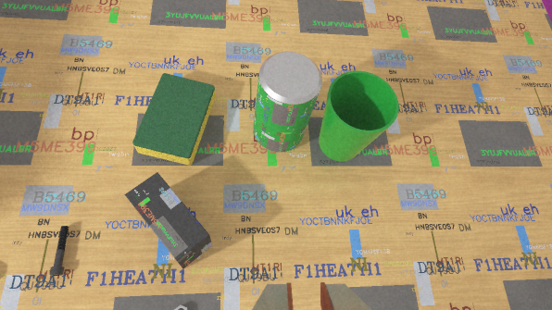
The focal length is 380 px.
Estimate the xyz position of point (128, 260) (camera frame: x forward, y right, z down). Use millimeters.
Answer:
(408, -159, 114)

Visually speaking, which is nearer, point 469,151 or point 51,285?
point 51,285

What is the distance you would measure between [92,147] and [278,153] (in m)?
0.226

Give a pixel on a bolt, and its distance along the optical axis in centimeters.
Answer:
(59, 253), 39.5 centimeters

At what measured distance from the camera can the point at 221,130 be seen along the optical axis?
1.592 ft

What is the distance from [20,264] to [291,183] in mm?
302

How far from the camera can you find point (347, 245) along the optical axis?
1.443ft

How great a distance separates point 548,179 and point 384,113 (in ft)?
0.894

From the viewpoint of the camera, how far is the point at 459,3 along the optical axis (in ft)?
2.085

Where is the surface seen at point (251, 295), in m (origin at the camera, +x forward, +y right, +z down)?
(0.406, -0.026, 0.152)

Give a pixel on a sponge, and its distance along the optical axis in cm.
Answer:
(175,119), 45.5 cm

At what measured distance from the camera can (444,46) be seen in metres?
0.589

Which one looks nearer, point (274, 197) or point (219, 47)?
point (274, 197)

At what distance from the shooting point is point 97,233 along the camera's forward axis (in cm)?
41.7

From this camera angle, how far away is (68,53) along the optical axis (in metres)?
0.509

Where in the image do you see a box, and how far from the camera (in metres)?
[169,219], 0.377 metres

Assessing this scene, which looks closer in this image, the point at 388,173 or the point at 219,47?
the point at 388,173

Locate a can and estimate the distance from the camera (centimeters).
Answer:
(285,100), 37.2 centimeters

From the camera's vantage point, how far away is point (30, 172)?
437mm

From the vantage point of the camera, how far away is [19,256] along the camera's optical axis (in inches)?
15.71

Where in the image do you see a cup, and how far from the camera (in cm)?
(358, 110), 47.1 cm

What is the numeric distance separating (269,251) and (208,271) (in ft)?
0.228
